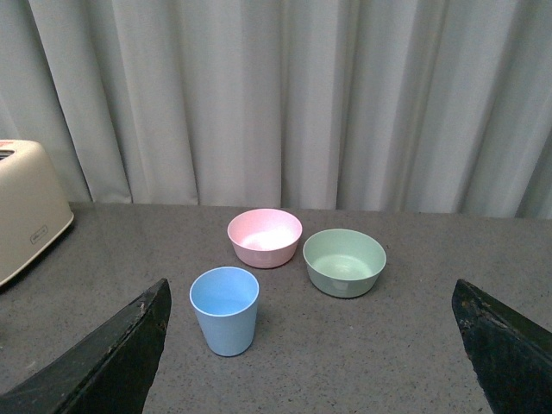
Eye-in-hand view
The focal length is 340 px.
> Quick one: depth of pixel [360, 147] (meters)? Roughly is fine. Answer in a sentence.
The estimated depth of pixel [360, 147] from the camera is 0.67 meters.
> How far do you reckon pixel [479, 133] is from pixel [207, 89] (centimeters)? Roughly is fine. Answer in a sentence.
Taking depth into account, pixel [479, 133] and pixel [207, 89] are 50 centimeters apart.
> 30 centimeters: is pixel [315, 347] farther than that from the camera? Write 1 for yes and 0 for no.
1
